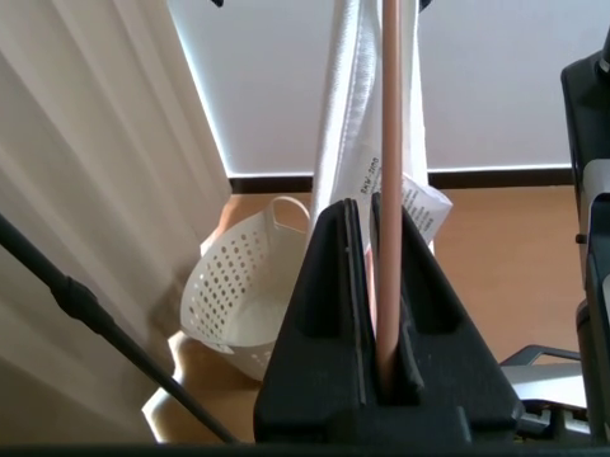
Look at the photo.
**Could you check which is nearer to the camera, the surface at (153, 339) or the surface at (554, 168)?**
the surface at (153, 339)

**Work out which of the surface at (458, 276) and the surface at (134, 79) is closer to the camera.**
the surface at (134, 79)

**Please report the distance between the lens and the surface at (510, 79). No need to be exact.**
1.2 meters

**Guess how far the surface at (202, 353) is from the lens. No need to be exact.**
1.3 meters

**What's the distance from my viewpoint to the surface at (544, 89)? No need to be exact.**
1.2 meters

